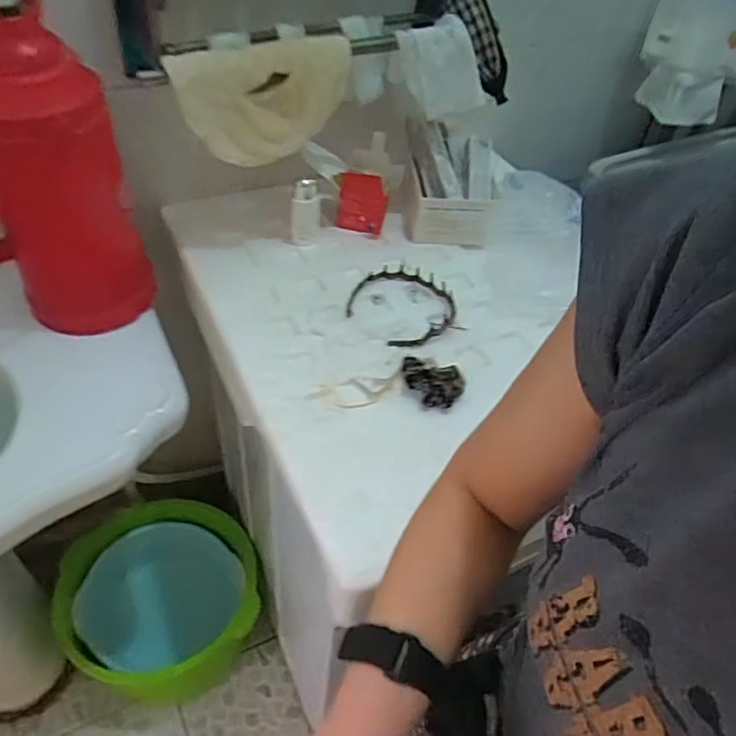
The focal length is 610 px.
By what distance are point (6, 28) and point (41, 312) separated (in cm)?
34.9

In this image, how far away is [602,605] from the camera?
25.5cm

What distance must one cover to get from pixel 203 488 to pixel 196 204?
652 millimetres

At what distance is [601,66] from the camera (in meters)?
1.195

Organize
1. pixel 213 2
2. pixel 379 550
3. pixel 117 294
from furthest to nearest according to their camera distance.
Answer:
1. pixel 117 294
2. pixel 213 2
3. pixel 379 550

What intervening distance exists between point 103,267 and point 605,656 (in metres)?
0.763

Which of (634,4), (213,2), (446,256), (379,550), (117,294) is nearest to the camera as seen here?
(379,550)

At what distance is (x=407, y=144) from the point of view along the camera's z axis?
3.153 ft

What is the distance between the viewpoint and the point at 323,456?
2.162 feet

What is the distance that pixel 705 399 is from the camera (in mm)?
226

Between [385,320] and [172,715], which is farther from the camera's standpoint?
[172,715]

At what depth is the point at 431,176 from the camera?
3.068ft

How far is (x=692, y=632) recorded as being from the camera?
22.5 centimetres

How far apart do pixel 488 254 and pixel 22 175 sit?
0.634 m

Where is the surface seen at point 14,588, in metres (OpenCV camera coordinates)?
(-0.677, 0.422, 1.163)

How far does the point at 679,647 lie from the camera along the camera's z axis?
0.229 m

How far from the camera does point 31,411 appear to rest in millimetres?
730

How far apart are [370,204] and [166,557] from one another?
2.773ft

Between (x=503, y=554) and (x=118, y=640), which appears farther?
(x=118, y=640)

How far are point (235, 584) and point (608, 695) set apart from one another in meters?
1.160

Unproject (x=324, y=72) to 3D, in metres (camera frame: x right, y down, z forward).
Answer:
(-0.058, -0.393, 0.805)

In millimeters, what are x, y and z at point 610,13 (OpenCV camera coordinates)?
(451, -658, 1126)

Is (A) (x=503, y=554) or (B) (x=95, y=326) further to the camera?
(B) (x=95, y=326)
